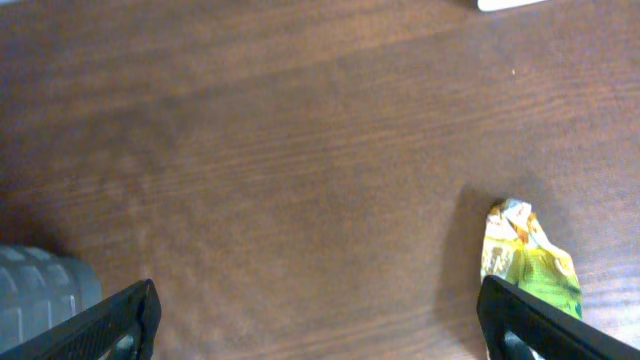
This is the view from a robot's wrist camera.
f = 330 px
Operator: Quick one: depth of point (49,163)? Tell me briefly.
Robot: Point (49,163) sits about 12.7 inches away.
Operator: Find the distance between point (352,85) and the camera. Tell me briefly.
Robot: 12.2 inches or so.
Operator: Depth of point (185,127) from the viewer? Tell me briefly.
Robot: The camera is 12.5 inches from point (185,127).
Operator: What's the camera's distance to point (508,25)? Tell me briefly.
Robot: Roughly 12.0 inches from the viewpoint.
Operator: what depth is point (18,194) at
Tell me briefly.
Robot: Somewhere near 12.6 inches.
